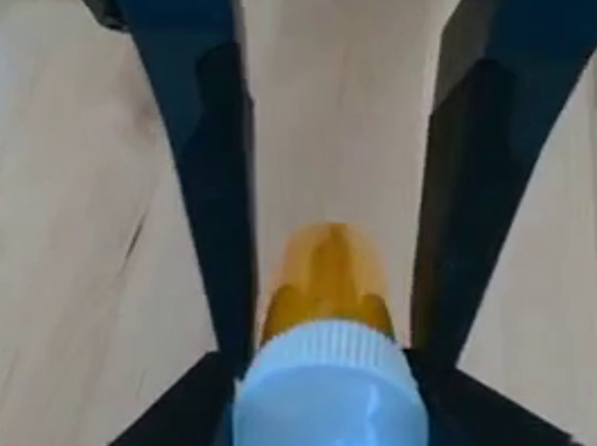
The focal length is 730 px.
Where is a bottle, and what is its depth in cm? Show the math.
Pixel: (332, 422)
Edge pixels: (242, 382), (413, 382)
Apparent size = 413 - 242 = 171 px
Real size ~ 2.1 cm
Depth = focal length * real size / apparent size = 730 * 2.1 / 171 = 9.0 cm
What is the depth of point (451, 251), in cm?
11.1
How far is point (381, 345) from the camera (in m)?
0.093
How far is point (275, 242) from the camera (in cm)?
38.7
